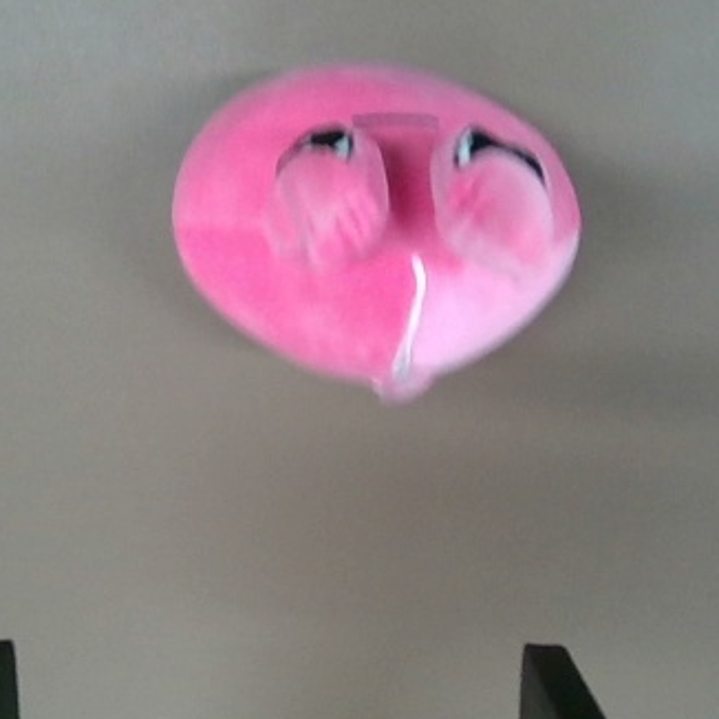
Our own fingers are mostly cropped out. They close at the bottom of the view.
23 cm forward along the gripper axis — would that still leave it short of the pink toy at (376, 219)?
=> No.
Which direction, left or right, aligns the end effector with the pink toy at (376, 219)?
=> right
